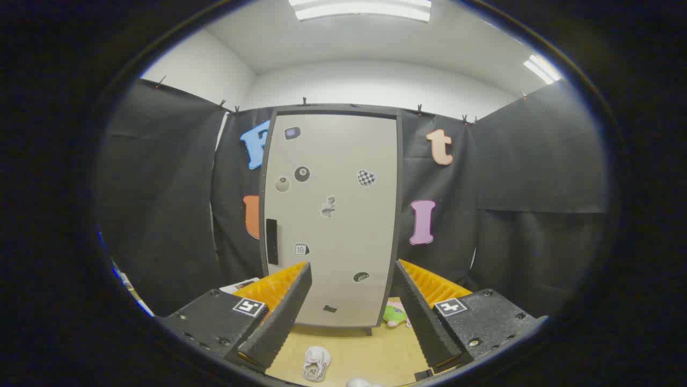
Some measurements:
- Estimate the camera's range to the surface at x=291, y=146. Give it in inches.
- About 15.9 in from the camera.
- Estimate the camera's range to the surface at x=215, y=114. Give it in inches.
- About 35.4 in from the camera.
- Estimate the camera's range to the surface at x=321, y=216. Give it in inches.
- About 16.0 in from the camera.
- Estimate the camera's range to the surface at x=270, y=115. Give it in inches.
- About 41.4 in from the camera.
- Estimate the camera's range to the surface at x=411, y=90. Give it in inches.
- About 38.6 in from the camera.
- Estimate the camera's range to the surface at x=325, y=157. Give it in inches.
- About 16.2 in from the camera.
